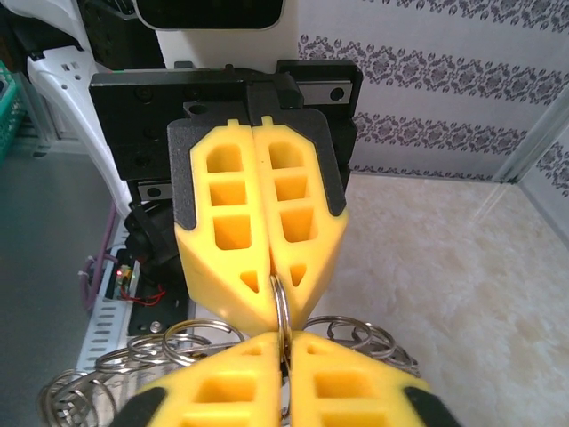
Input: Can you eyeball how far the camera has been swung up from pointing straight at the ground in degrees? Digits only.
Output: 44
